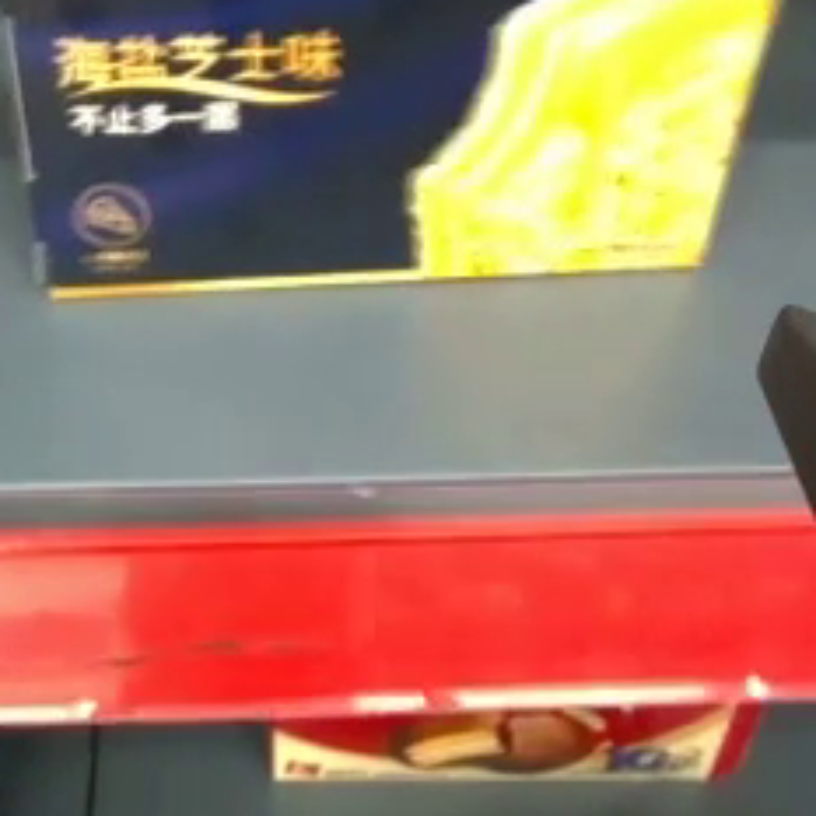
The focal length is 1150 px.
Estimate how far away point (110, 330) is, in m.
0.27
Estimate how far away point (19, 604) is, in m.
0.23
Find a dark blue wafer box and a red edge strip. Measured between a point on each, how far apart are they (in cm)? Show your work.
Dark blue wafer box: at (415, 43), depth ≈ 24.5 cm
Red edge strip: at (362, 604), depth ≈ 23.4 cm
Difference across the image ≈ 11.9 cm
Depth difference = 24.5 - 23.4 = 1.1 cm
Distance = √(difference across the image² + depth difference²) = √(11.9² + 1.1²) = 12.0 cm
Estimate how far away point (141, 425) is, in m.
0.25
